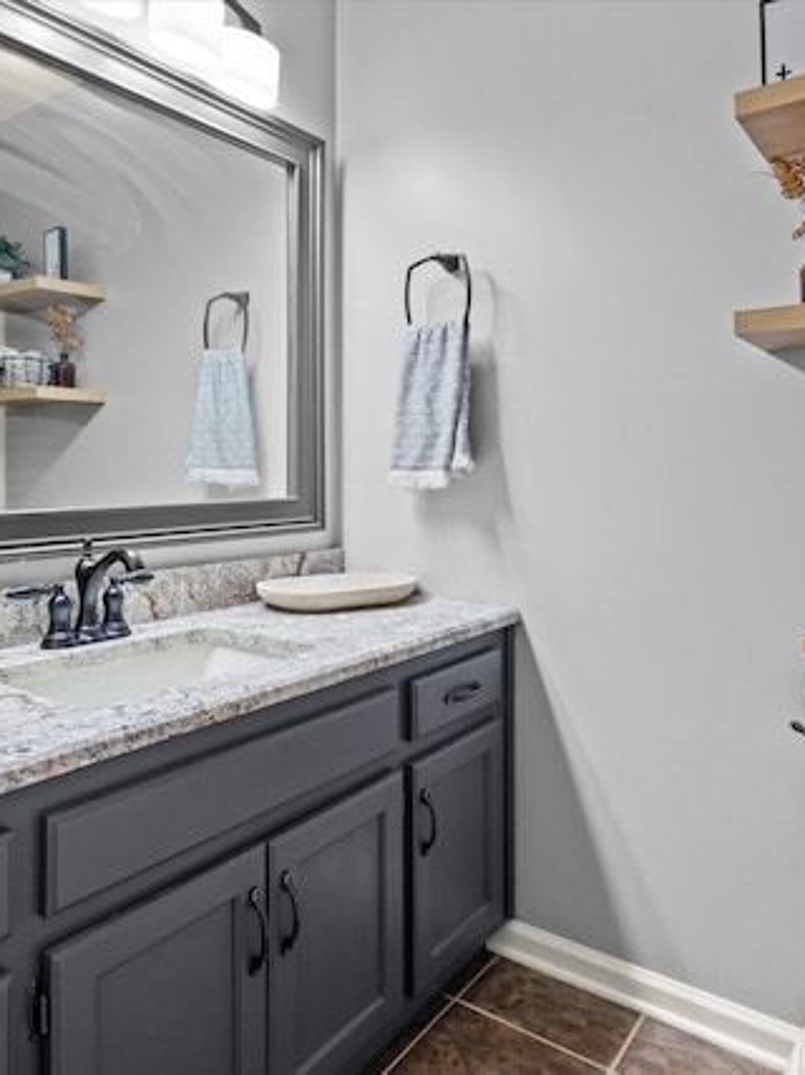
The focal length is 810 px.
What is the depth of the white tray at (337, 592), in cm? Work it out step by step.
Opposite edges: (257, 596), (419, 588)
True span: about 39.5 cm
Apparent span = sqrt((419 - 257)^2 + (596 - 588)^2) = 162 px
Depth = focal length * true span / apparent span = 810 * 39.5 / 162 = 197.5 cm
